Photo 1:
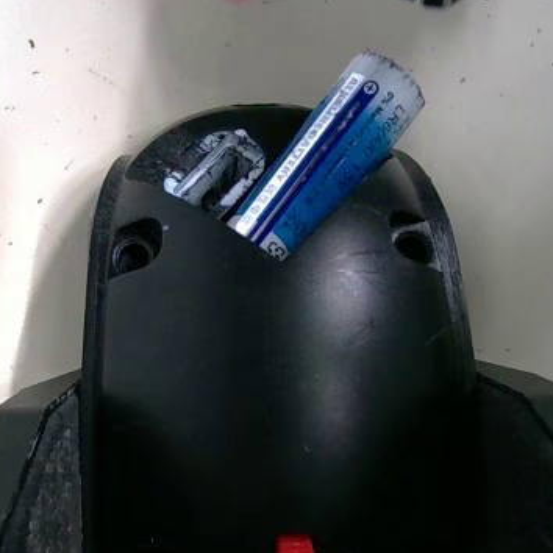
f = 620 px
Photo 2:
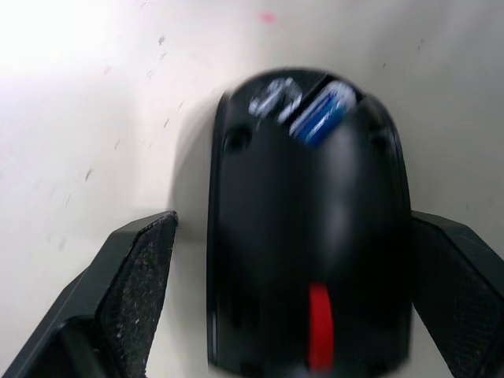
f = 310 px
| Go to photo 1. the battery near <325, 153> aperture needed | 1.2 cm |
